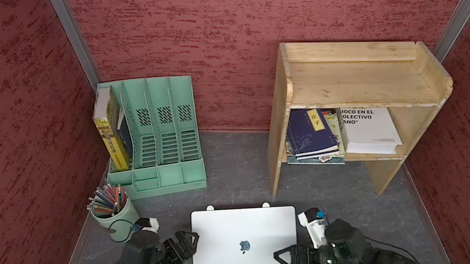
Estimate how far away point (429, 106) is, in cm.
71.7
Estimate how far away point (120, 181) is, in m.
0.994
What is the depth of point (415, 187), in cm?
112.5
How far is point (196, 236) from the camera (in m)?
0.735
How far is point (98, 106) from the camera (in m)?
0.936
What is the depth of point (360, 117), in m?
0.927
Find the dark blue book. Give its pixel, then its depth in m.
(310, 136), 0.888 m
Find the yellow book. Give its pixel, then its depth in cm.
(102, 110), 91.3 cm
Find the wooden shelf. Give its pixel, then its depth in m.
(413, 83), 0.758 m
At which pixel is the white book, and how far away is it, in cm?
(366, 130), 89.4 cm
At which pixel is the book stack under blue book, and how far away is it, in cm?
(339, 159), 86.3 cm
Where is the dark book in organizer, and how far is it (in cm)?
(124, 130), 101.5 cm
